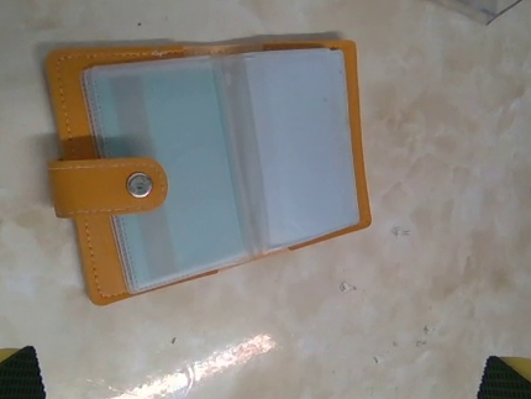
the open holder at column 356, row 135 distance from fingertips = 0.19 m.
